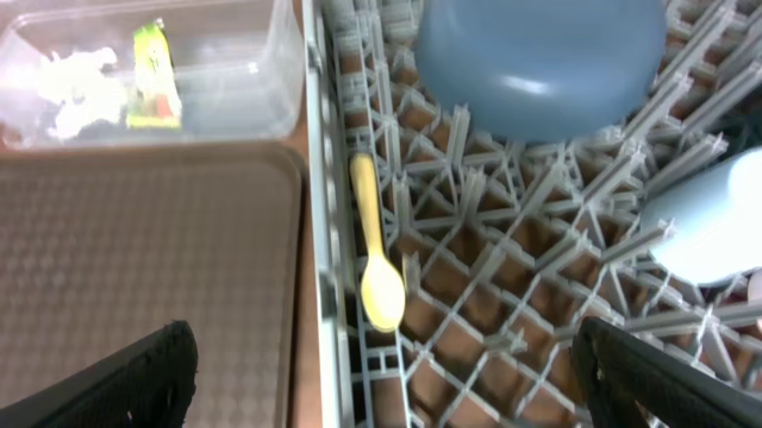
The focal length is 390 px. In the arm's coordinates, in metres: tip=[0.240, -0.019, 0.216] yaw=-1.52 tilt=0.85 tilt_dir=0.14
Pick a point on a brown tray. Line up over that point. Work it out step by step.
Brown tray: at (149, 232)
Spot straight below the gripper: (407, 373)
Error right in the image ~ -0.244 m
Error up in the image ~ 0.124 m
Image right, in the arm's axes = (cos(yaw), sin(yaw)) = (cos(-1.52), sin(-1.52)) = (0.051, -0.999)
Image up, in the arm's axes = (-sin(yaw), cos(yaw)) = (0.999, 0.051)
Move = error right * image right + error up * image up = -0.244 * (0.051, -0.999) + 0.124 * (0.999, 0.051) = (0.111, 0.250) m
Goal = tip + move = (0.240, -0.019) + (0.111, 0.250) = (0.351, 0.231) m
Length of the move = sqrt(0.111**2 + 0.250**2) = 0.274 m
Already lined up (within 0.02 m)? 0.274 >= 0.02, so no
